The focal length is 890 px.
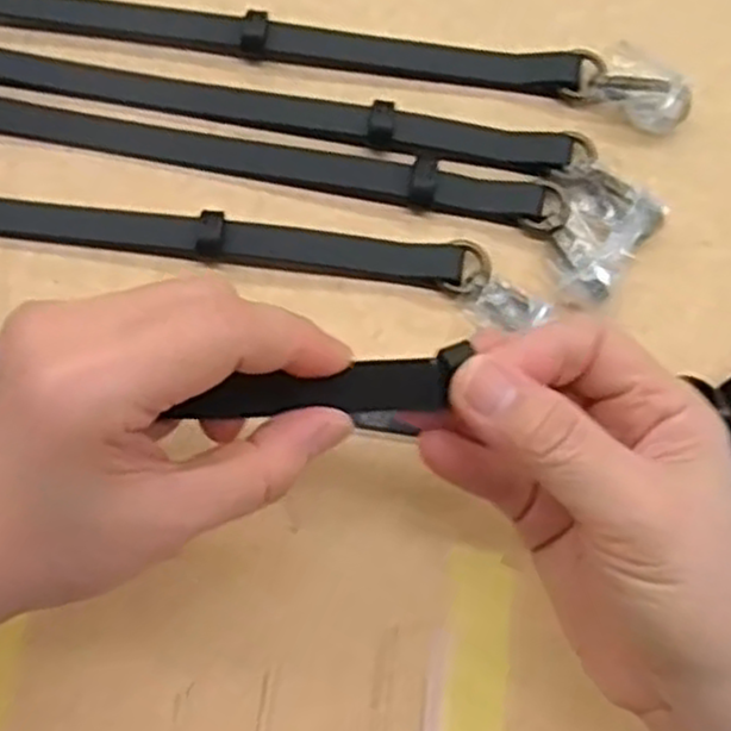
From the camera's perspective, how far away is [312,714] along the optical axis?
0.319 metres

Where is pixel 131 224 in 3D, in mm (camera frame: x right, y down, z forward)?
(-95, -58, 357)

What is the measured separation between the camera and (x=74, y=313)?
230 mm

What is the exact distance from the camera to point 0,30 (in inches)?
14.89

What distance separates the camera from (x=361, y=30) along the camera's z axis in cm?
39.5

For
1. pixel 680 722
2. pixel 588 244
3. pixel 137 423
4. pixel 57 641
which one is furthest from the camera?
pixel 588 244

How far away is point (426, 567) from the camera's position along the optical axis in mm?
336

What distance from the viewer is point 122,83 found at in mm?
378

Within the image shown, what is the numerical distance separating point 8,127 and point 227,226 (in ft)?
0.345

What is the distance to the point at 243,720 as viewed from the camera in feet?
1.038

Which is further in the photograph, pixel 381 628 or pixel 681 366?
pixel 681 366

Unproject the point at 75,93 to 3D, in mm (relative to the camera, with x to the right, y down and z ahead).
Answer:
(-125, -117, 375)

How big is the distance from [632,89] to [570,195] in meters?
0.055

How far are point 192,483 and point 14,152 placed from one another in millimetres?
202

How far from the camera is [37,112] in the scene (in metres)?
0.369

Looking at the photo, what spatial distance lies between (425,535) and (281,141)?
174 millimetres

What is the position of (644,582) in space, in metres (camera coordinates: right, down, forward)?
(0.074, 0.058, 0.244)

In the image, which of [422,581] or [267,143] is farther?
[267,143]

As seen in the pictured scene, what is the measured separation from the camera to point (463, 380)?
0.827ft

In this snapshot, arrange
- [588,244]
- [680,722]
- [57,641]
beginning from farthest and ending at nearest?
[588,244] > [57,641] > [680,722]

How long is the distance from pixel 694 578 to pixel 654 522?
0.70 inches

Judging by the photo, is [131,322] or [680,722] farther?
[680,722]

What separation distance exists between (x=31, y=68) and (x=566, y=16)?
237 millimetres
